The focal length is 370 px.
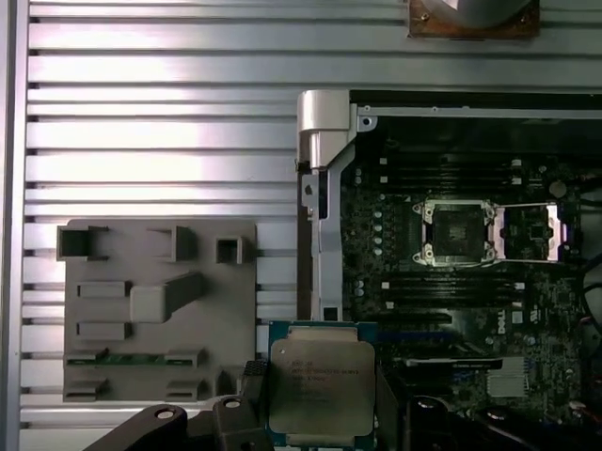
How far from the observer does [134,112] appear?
442 mm

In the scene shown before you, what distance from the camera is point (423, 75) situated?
447 millimetres

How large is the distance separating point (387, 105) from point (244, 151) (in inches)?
8.44

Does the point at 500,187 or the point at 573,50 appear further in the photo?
the point at 573,50

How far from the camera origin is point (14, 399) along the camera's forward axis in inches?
16.83

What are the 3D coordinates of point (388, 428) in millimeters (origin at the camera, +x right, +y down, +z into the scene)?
(30, 67, 125)

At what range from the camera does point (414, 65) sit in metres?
0.45

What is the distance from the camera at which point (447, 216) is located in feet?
1.37

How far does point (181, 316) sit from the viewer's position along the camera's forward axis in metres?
0.43

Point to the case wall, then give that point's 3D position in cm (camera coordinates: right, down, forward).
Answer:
(320, 188), at (1.6, -3.1, 28.5)

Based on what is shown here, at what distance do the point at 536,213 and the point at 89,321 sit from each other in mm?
523

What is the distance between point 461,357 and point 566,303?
17.2 cm

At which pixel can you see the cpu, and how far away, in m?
(320, 383), 0.150 m

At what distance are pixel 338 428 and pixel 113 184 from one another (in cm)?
39.7

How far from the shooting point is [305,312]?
1.367ft

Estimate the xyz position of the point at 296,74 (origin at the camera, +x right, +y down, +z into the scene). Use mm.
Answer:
(-3, -185, 446)

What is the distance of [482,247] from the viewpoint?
0.42m

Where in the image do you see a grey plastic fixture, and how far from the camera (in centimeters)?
(161, 311), 28.9 centimeters

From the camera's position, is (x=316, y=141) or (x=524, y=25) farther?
(x=524, y=25)
